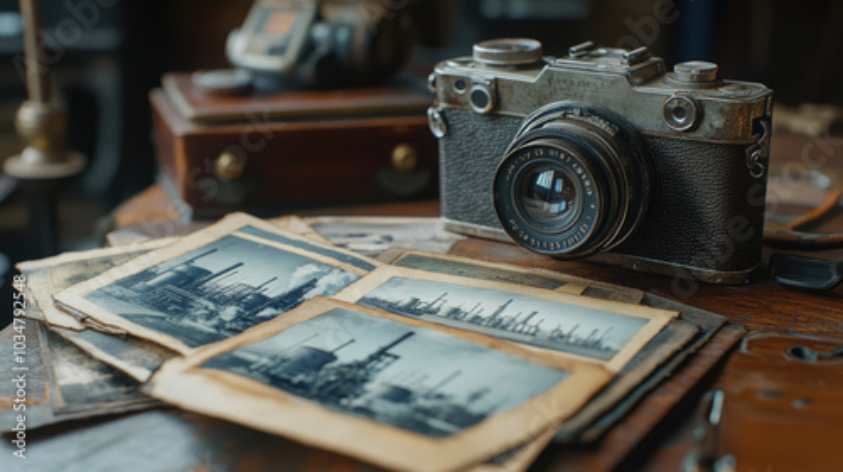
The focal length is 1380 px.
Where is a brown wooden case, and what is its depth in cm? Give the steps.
Pixel: (292, 145)
Edges: (157, 142), (434, 149)
Span in pixels = sqrt((434 - 157)^2 + (149 - 142)^2) = 277 px
Actual span ≈ 12.9 cm
Depth = focal length * actual span / span in pixels = 1380 * 12.9 / 277 = 64.3 cm
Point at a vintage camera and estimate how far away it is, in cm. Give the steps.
Pixel: (604, 157)
Edges: (429, 117), (762, 194)
Span in pixels = sqrt((762 - 429)^2 + (194 - 117)^2) = 342 px
Actual span ≈ 12.9 cm
Depth = focal length * actual span / span in pixels = 1380 * 12.9 / 342 = 52.1 cm
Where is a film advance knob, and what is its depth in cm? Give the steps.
Pixel: (508, 51)
Edges: (472, 54), (540, 51)
Span in pixels = sqrt((540 - 472)^2 + (54 - 51)^2) = 68 px
Actual span ≈ 2.7 cm
Depth = focal length * actual span / span in pixels = 1380 * 2.7 / 68 = 54.8 cm
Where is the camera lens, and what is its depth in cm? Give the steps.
Pixel: (572, 182)
Edges: (504, 230), (636, 135)
Span in pixels = sqrt((636 - 504)^2 + (230 - 135)^2) = 163 px
Actual span ≈ 6.0 cm
Depth = focal length * actual span / span in pixels = 1380 * 6.0 / 163 = 50.8 cm
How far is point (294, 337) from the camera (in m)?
0.464
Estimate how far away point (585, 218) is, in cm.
51.0
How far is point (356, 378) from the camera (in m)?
0.439
